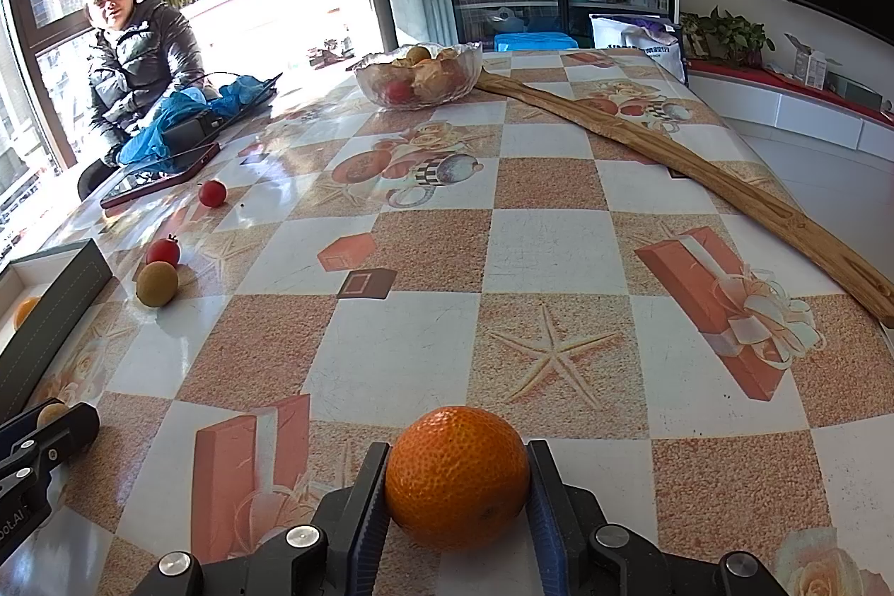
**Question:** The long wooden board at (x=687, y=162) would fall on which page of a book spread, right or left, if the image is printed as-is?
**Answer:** right

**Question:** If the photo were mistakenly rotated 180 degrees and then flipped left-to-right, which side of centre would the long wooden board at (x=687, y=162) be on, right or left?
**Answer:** right

